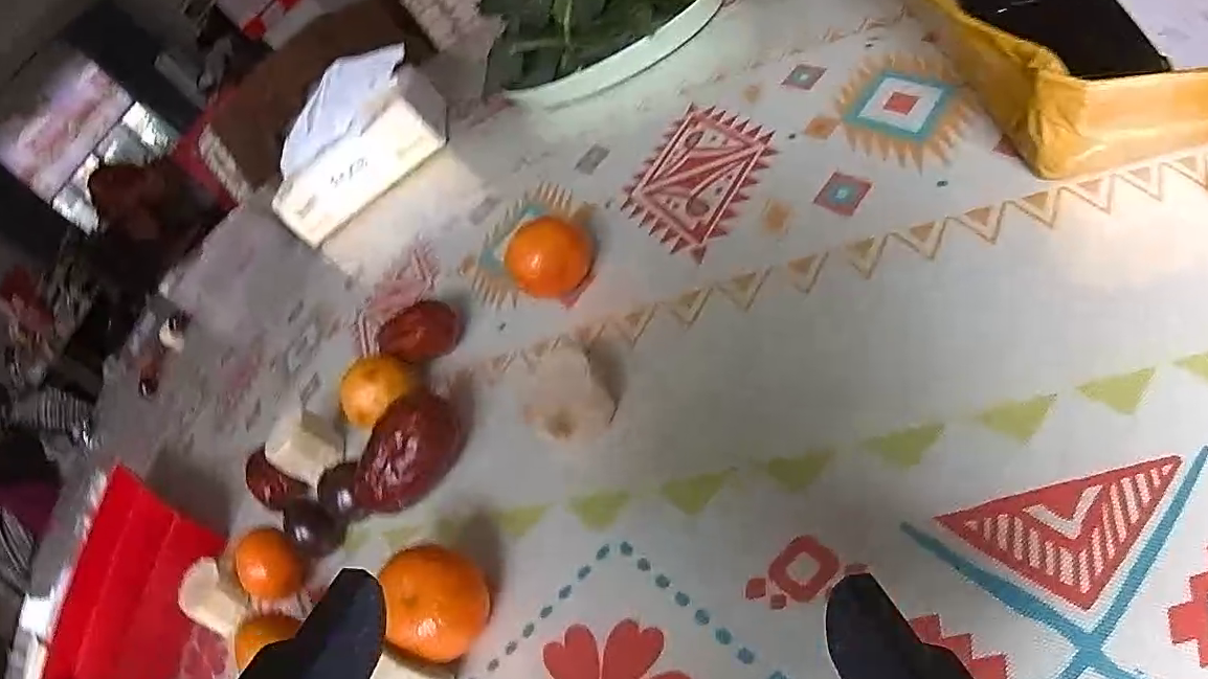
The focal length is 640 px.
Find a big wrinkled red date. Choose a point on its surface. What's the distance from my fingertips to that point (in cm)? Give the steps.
Where the fingertips would meet: at (609, 580), depth: about 12.9 cm
Big wrinkled red date: at (412, 448), depth: about 22.3 cm
Forward = object depth - fingertip depth = 22.3 - 12.9 = 9.4 cm
Right of the fingertips: about -6.9 cm
Down from the fingertips: about -2.0 cm
Total distance = sqrt(forward^2 + right^2 + down^2) = sqrt(9.4^2 + (-6.9)^2 + (-2.0)^2) = 11.8 cm
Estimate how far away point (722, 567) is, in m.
0.164
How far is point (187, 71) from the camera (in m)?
5.031
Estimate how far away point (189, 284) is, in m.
0.765
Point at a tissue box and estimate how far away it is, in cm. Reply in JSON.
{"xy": [372, 160], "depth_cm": 42.5}
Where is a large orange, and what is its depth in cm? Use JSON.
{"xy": [435, 589], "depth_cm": 17.7}
